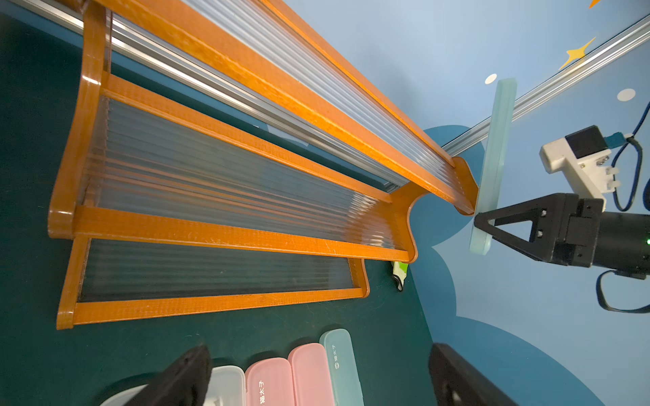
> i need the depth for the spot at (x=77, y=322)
22.3cm.
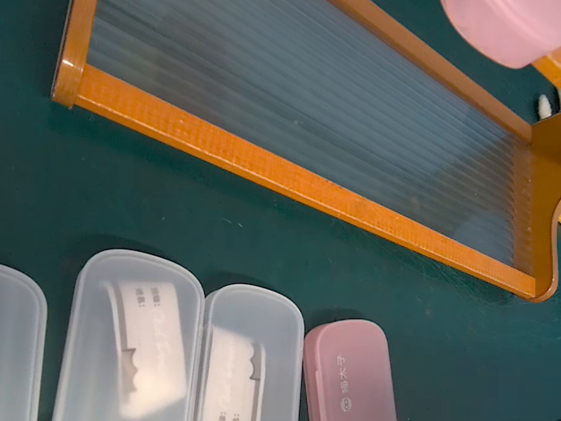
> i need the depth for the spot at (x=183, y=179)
28.2cm.
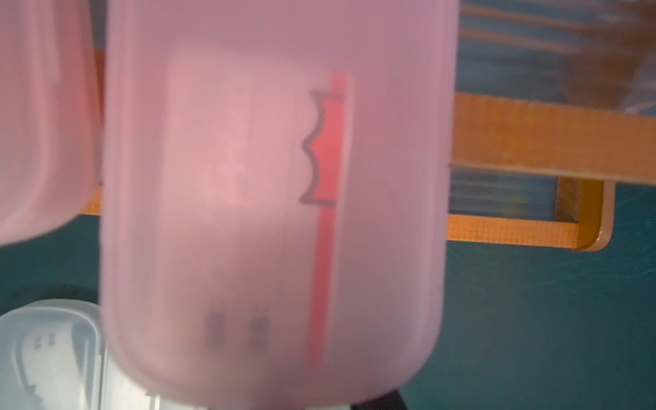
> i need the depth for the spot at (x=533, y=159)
9.4cm.
